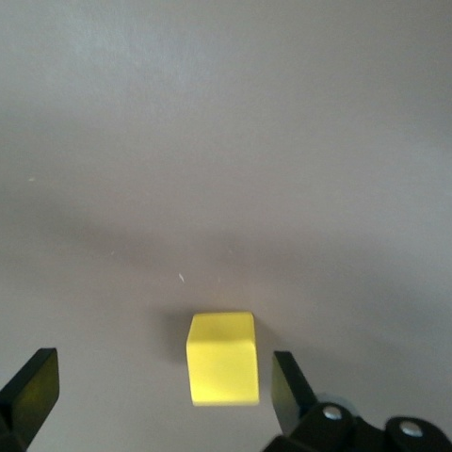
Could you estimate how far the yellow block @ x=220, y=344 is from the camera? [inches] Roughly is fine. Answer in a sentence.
The photo places the yellow block @ x=220, y=344 at a depth of 10in.
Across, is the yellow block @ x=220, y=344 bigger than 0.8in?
Yes.
